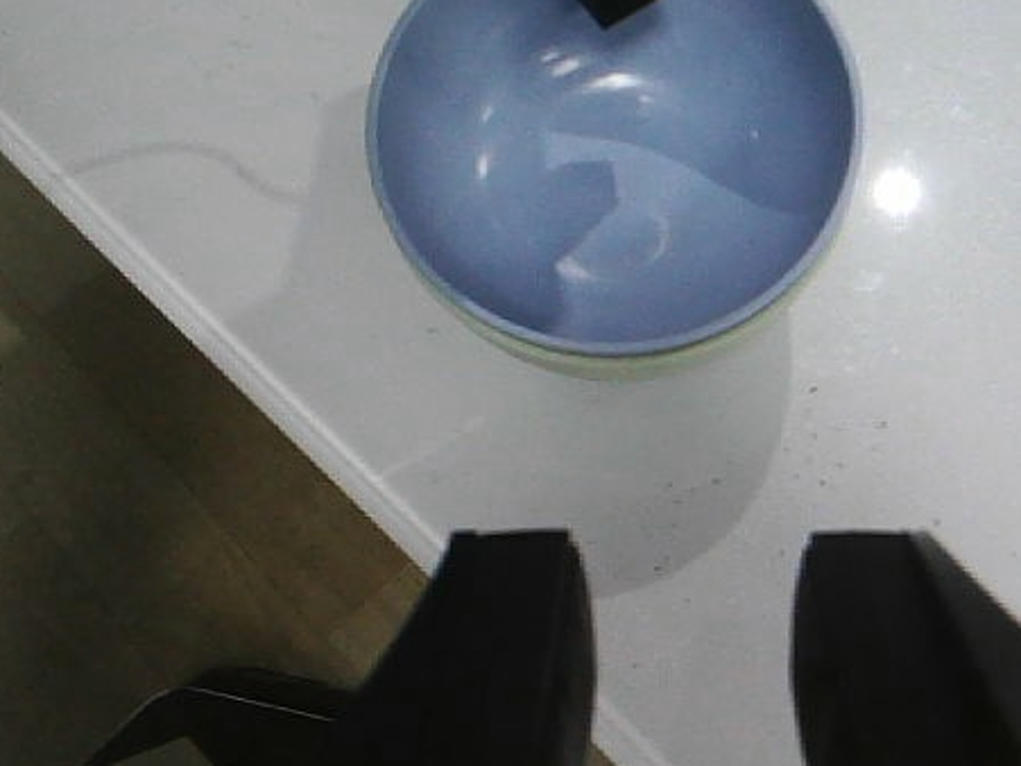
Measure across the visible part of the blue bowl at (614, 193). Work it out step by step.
Actual size: about 13.3 cm
Edges: (386, 213), (850, 68)
Apparent size = sqrt((850 - 386)^2 + (213 - 68)^2) = 486 px
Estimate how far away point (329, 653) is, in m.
1.03
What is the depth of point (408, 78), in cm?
31.8
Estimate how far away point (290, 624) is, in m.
1.04
